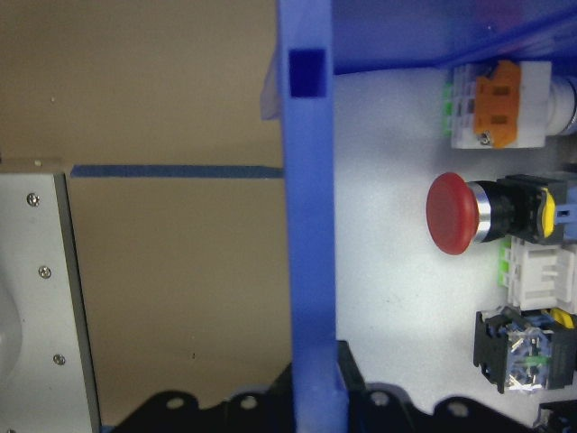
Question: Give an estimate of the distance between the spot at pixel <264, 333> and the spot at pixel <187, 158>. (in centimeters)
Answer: around 15.6 cm

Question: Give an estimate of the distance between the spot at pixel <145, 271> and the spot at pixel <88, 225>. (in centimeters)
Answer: around 5.9 cm

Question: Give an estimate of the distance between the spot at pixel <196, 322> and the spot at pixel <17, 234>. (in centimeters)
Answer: around 16.4 cm

